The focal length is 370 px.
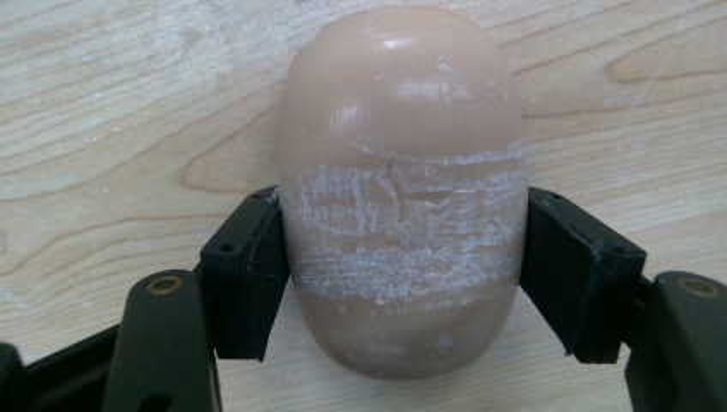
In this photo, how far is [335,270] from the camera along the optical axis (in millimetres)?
76

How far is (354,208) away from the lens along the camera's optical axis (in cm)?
7.2

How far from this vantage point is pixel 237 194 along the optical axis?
0.335ft

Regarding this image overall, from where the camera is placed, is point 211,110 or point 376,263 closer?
point 376,263

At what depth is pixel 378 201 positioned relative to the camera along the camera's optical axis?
2.82 inches

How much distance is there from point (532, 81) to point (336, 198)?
6.3 centimetres

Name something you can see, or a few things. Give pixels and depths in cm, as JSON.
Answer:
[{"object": "smooth beige oval soap bar", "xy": [400, 184], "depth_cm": 7.1}]

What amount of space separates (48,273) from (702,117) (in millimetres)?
188

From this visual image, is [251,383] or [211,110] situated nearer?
[211,110]

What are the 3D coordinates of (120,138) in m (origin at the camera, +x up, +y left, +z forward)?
(0.018, 0.064, 0.097)

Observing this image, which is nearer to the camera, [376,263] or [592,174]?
[376,263]

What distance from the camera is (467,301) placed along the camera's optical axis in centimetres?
7.7

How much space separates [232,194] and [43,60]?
5.6cm

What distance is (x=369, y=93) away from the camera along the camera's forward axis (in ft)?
0.226

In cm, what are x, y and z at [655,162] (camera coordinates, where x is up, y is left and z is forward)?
(1.2, -8.2, 10.4)

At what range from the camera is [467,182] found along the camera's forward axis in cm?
7.2

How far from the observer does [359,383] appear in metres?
0.119

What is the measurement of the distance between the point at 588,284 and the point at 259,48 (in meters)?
0.090
